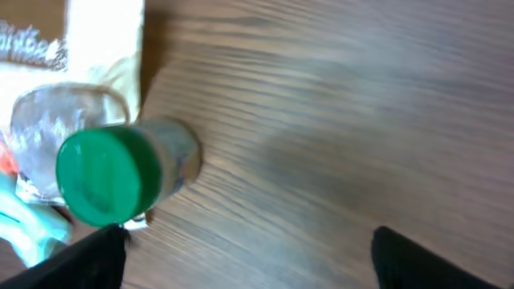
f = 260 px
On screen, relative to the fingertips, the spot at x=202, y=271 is lower.
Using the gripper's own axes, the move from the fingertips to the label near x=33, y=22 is 6.0 inches left, 2.9 inches up and 4.8 inches forward.
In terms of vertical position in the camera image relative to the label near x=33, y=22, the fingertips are further down.
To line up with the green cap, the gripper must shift left.
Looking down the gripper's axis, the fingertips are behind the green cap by 2.6 inches.
